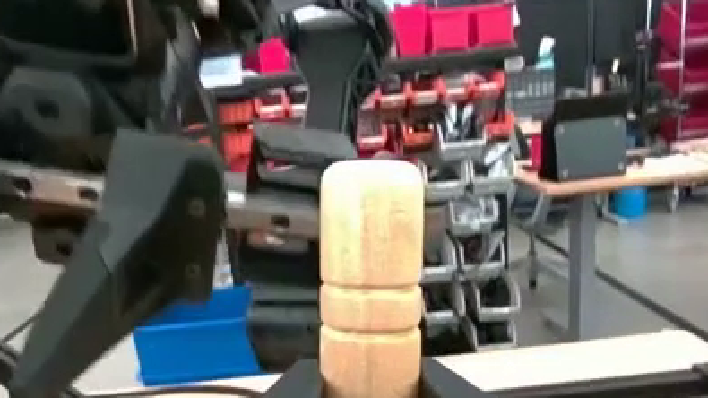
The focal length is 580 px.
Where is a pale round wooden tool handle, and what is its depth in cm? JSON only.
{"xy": [371, 189], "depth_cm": 9.1}
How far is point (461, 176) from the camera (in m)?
1.980
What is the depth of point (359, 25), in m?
0.500
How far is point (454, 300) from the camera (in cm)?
211.6
